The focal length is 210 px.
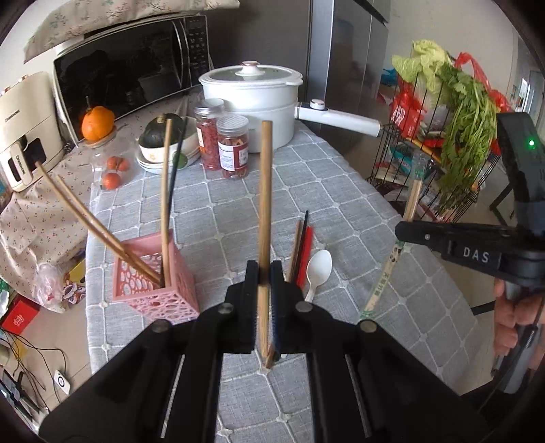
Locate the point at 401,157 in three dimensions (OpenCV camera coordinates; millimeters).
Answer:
(345, -143, 427)

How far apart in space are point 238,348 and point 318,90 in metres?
0.666

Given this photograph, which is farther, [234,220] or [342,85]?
[342,85]

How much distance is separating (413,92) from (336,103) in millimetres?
351

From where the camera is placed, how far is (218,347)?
0.061m

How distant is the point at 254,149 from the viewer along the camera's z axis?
0.453m

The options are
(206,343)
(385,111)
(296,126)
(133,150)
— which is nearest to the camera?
(206,343)

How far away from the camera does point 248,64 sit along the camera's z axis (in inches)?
14.78

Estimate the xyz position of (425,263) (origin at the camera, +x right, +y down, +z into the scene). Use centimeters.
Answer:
(28.1, 8.6, 27.6)

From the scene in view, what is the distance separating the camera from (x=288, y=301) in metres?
0.083

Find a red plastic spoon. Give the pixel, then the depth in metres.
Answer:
[307,252], 0.310 metres

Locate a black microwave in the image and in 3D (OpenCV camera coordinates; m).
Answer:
(126,85), at (-0.353, -0.332, 0.378)

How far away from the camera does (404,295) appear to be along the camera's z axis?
0.247 meters

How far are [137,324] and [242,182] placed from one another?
1.038ft

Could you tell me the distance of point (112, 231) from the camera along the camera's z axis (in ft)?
1.060

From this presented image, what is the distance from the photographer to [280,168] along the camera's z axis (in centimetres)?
44.2

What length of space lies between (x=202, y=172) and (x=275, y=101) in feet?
0.701

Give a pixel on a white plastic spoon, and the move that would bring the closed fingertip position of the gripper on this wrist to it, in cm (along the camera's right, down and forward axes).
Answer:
(318, 269), offset (8.1, 4.5, 16.0)

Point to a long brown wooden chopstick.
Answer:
(265, 191)

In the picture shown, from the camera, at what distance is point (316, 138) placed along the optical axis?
52.7cm

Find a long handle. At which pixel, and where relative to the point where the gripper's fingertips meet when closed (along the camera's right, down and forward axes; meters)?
(344, 120), offset (0.185, -0.248, 0.288)

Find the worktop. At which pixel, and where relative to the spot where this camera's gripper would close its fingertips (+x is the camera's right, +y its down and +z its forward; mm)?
(341,191), offset (156, -81, 268)

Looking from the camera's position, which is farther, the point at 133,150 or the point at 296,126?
the point at 296,126
